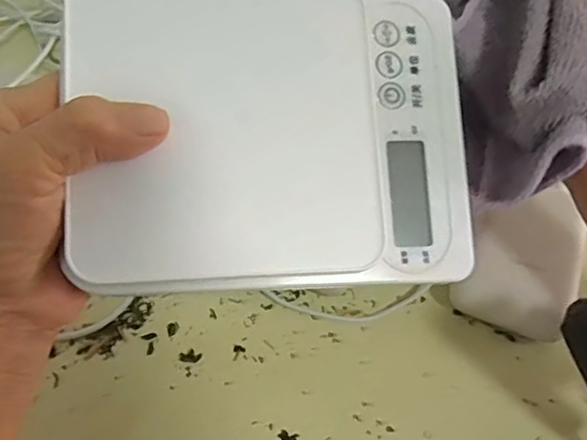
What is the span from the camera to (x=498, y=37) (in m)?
0.30

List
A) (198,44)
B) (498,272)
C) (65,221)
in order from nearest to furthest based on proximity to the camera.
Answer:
(65,221), (198,44), (498,272)

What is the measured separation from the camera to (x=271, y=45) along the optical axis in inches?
9.14

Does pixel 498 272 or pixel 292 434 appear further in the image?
pixel 498 272

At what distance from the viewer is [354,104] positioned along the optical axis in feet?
0.78

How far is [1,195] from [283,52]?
4.79 inches

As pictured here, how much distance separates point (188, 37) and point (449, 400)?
0.731 ft

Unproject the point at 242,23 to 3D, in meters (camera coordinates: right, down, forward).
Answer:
(-0.021, -0.081, 0.230)

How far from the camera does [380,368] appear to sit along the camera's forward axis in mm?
311

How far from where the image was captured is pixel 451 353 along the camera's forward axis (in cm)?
31.7

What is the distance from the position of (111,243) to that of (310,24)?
12.0 centimetres

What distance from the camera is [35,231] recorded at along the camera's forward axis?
19.9 centimetres

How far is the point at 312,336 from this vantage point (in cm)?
32.1

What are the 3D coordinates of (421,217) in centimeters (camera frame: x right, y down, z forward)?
(5.6, -0.1, 25.4)

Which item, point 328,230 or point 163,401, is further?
point 163,401

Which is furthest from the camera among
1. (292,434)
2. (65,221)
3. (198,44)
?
(292,434)

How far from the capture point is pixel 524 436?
29.1 cm

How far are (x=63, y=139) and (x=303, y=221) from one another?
97mm

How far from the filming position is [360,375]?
12.13 inches

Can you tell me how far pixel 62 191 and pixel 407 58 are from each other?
163 millimetres

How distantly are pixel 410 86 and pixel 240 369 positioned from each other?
0.560 feet

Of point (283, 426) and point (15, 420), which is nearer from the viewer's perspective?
point (15, 420)

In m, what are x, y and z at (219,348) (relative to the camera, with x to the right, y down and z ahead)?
(-0.042, 0.071, 0.314)
